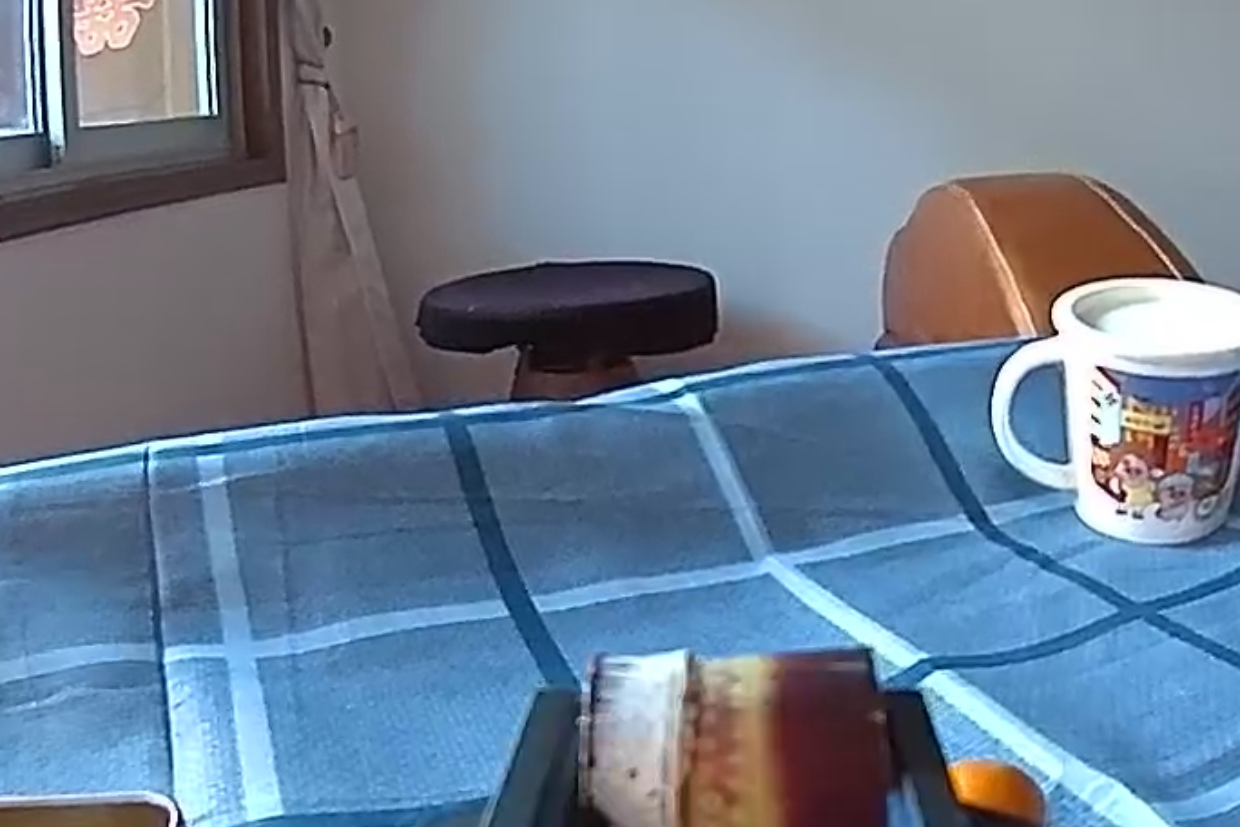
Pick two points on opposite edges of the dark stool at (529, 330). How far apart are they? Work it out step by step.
Actual span ≈ 58.4 cm
Opposite edges: (417, 330), (716, 330)
Apparent span = 716 - 417 = 299 px
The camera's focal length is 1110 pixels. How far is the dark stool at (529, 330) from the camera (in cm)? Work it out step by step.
Distance from the camera = focal length × actual span / apparent span = 1110 × 58.4 / 299 = 216.8 cm
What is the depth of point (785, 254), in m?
2.561
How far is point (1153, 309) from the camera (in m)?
0.482
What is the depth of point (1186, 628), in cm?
38.2
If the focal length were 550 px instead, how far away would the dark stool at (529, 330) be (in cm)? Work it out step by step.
Distance from the camera = focal length × actual span / apparent span = 550 × 58.4 / 299 = 107.4 cm
